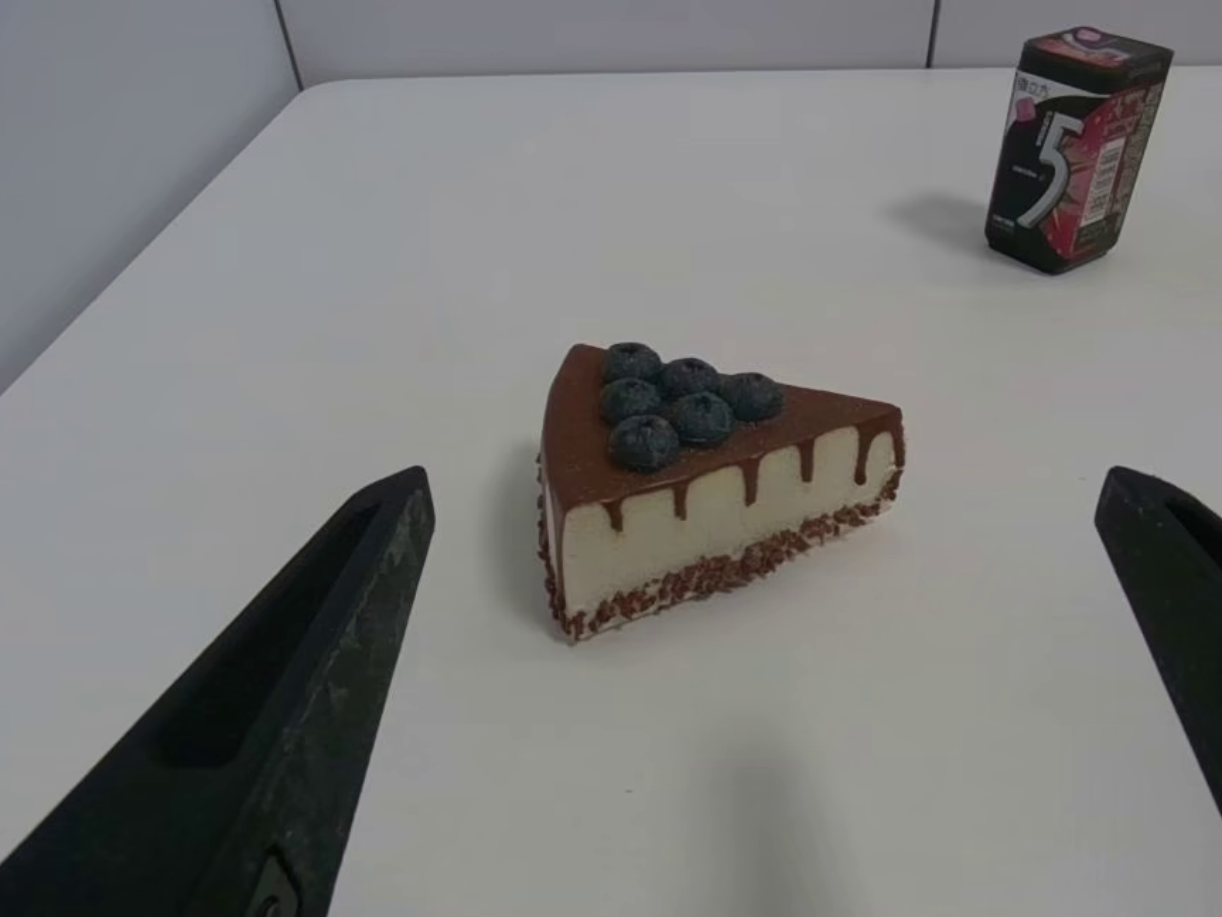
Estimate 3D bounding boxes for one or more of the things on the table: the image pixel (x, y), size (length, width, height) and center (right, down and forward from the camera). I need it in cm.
chocolate blueberry cake slice: [665, 486]; [9.2, 6.3, 4.8]; [2.1, 0.0, 24.4] cm

